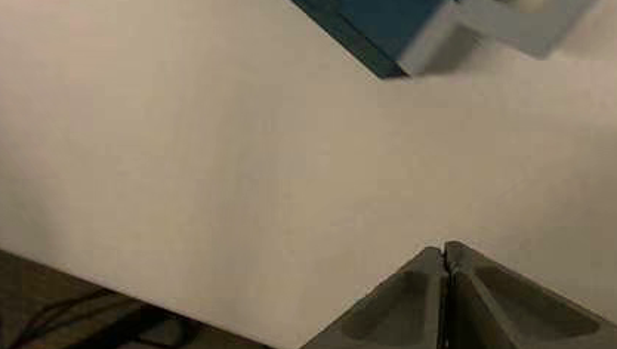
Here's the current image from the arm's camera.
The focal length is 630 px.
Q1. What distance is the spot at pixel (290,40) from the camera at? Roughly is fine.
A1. approx. 39 centimeters

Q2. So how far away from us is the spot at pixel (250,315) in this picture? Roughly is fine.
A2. approx. 44 centimeters

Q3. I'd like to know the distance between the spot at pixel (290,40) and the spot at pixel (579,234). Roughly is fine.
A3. approx. 20 centimeters

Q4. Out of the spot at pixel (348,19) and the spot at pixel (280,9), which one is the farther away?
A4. the spot at pixel (280,9)

